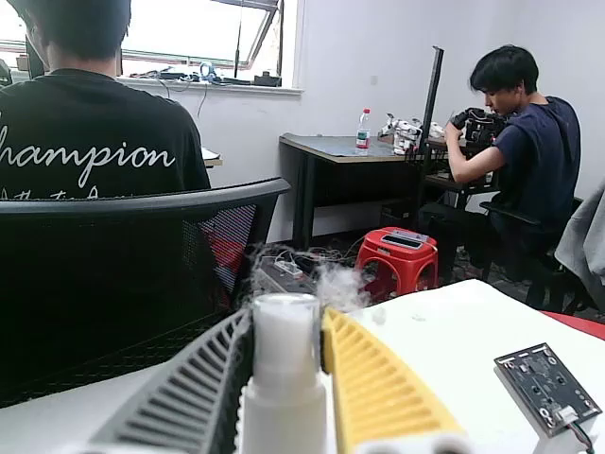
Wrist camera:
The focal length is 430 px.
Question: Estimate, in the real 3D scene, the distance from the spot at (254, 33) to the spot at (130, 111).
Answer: 1.56 m

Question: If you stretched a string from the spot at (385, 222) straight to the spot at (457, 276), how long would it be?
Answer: 0.55 m

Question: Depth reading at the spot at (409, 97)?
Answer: 2.56 m

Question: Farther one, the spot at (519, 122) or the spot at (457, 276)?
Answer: The spot at (457, 276)

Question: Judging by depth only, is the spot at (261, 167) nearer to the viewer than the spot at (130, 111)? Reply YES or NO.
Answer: NO

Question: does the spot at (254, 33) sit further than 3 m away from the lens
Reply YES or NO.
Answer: NO

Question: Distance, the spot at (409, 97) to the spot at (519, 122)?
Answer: 1.18 m

